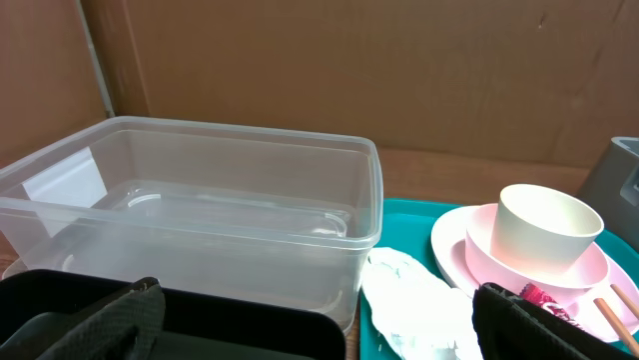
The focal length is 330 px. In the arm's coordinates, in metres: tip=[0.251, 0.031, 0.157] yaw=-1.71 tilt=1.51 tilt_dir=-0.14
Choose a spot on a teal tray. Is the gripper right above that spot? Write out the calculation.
Teal tray: pixel (411, 215)
Spot straight below the gripper: below the picture
Error right in the picture ≈ 0.128 m
Error up in the picture ≈ 0.278 m
Picture right, in the arm's axes = (cos(yaw), sin(yaw)) = (cos(-1.71), sin(-1.71)) = (-0.139, -0.990)
Picture up, in the arm's axes = (-sin(yaw), cos(yaw)) = (0.990, -0.139)
Move = error right × picture right + error up × picture up = 0.128 × (-0.139, -0.990) + 0.278 × (0.990, -0.139) = (0.257, -0.165) m
New position = tip + move = (0.251, 0.031) + (0.257, -0.165) = (0.508, -0.134) m
Length of the move = √(0.257² + (-0.165)²) = 0.305 m
Lined up (within 0.02 m)? 0.305 ≥ 0.02, so no
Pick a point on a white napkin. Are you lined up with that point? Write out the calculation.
White napkin: pixel (422, 310)
Spot straight below the gripper: below the picture
Error right in the picture ≈ 0.093 m
Error up in the picture ≈ 0.113 m
Picture right, in the arm's axes = (cos(yaw), sin(yaw)) = (cos(-1.71), sin(-1.71)) = (-0.139, -0.990)
Picture up, in the arm's axes = (-sin(yaw), cos(yaw)) = (0.990, -0.139)
Move = error right × picture right + error up × picture up = 0.093 × (-0.139, -0.990) + 0.113 × (0.990, -0.139) = (0.099, -0.108) m
New position = tip + move = (0.251, 0.031) + (0.099, -0.108) = (0.350, -0.077) m
Length of the move = √(0.099² + (-0.108)²) = 0.147 m
Lined up (within 0.02 m)? 0.147 ≥ 0.02, so no
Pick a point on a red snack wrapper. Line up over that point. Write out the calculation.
Red snack wrapper: pixel (533, 290)
Spot straight below the gripper: below the picture
Error right in the picture ≈ 0.175 m
Error up in the picture ≈ 0.112 m
Picture right, in the arm's axes = (cos(yaw), sin(yaw)) = (cos(-1.71), sin(-1.71)) = (-0.139, -0.990)
Picture up, in the arm's axes = (-sin(yaw), cos(yaw)) = (0.990, -0.139)
Move = error right × picture right + error up × picture up = 0.175 × (-0.139, -0.990) + 0.112 × (0.990, -0.139) = (0.087, -0.189) m
New position = tip + move = (0.251, 0.031) + (0.087, -0.189) = (0.338, -0.158) m
Length of the move = √(0.087² + (-0.189)²) = 0.208 m
Lined up before moving (within 0.02 m)? 0.208 ≥ 0.02, so no
